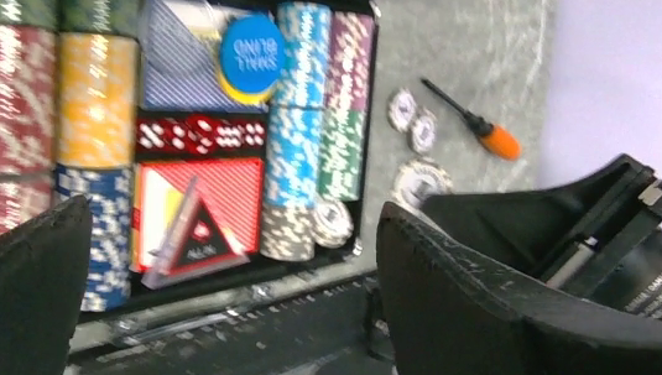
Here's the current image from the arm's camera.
Q1. In this picture, how far from the camera is the surface at column 8, row 166? Answer in centimeters.
A1. 22.7 centimeters

Q2. Need to know how much deeper the surface at column 326, row 204 is than the surface at column 84, row 78. Answer in centimeters.
A2. 16.9 centimeters

Q3. Checking: how far is the surface at column 556, row 328 from my camera right now? Answer in centimeters.
A3. 7.1 centimeters

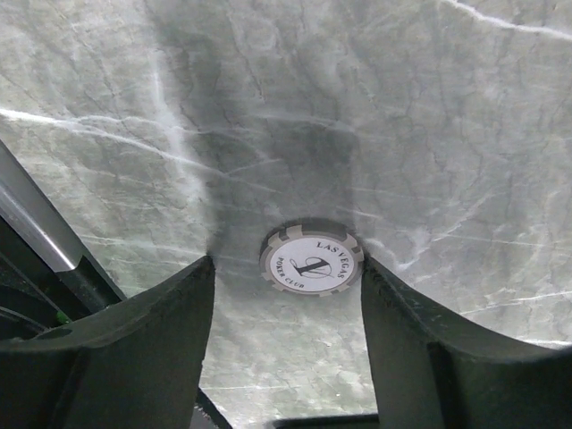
Q4. In this picture, how far from the camera is the surface at column 296, row 366? Answer in centimeters.
A4. 21.0 centimeters

Q5. Checking: how far is the surface at column 487, row 158 from my camera right now? Answer in centimeters.
A5. 11.4 centimeters

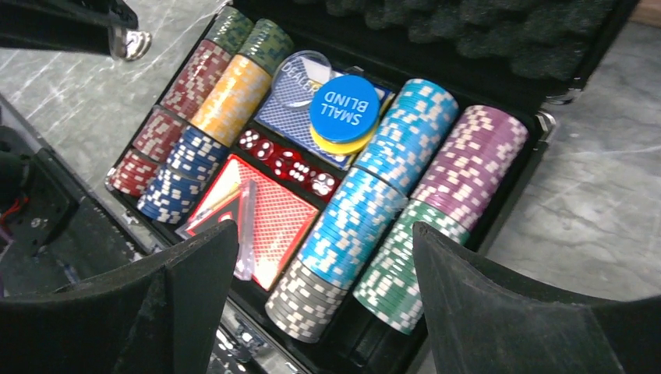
Q6. In this picture, how far from the camera is the surface at column 400, row 65? Answer in centimeters.
A6. 22.9 centimeters

Q7. Checking: how far is the surface at column 558, row 96 from my camera right now? Answer in centimeters.
A7. 18.4 centimeters

